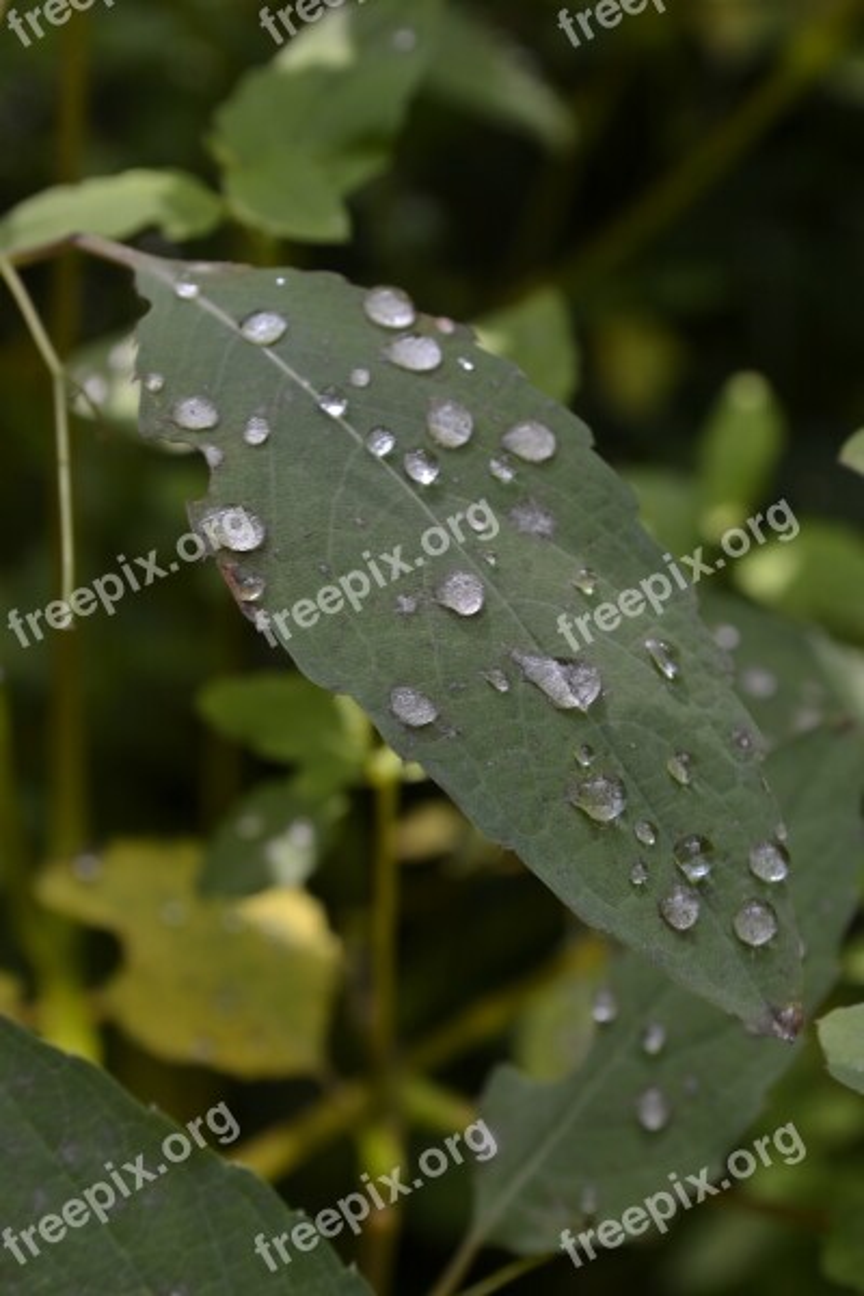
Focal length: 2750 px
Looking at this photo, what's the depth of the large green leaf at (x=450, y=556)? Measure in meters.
Roughly 0.221 meters.
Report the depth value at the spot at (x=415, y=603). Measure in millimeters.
Roughly 218 millimeters.
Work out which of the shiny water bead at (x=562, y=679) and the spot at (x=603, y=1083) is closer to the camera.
The shiny water bead at (x=562, y=679).
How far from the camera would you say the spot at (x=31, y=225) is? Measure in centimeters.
Roughly 27.1 centimeters.
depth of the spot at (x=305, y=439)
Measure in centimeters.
Roughly 22.8 centimeters.
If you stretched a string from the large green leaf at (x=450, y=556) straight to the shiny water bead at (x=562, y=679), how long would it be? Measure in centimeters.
Roughly 1.4 centimeters.
